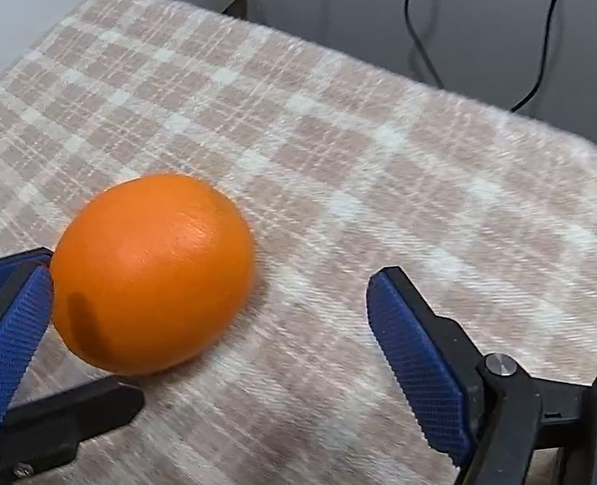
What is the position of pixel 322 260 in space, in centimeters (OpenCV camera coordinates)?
(1.0, 0.7, 18.1)

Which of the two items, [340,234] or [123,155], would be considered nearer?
[340,234]

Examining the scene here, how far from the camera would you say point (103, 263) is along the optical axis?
129 mm

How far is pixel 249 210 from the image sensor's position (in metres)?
0.195

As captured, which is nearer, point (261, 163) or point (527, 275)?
point (527, 275)

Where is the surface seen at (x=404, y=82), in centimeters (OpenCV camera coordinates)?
(5.5, -7.7, 21.3)

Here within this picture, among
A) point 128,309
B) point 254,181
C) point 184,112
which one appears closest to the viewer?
point 128,309

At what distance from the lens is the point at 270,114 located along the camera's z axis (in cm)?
21.6

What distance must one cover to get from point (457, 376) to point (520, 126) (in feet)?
0.517

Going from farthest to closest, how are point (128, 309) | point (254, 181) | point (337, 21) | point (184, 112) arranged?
point (337, 21), point (184, 112), point (254, 181), point (128, 309)

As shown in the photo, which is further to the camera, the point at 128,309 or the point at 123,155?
the point at 123,155

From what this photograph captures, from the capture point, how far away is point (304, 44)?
23.5 cm

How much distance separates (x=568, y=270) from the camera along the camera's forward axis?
0.540 ft

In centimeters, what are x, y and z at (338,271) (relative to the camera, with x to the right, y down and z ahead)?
(1.6, 1.2, 17.9)

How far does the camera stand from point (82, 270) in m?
0.130

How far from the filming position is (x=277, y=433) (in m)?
0.156

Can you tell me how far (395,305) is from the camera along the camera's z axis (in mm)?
107

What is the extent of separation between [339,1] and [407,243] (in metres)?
0.340

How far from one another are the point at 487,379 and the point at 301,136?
0.153 meters

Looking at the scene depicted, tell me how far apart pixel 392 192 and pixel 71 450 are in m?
0.152

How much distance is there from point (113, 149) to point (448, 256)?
17.1cm

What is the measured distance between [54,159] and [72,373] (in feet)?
0.403

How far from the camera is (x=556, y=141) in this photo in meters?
0.189
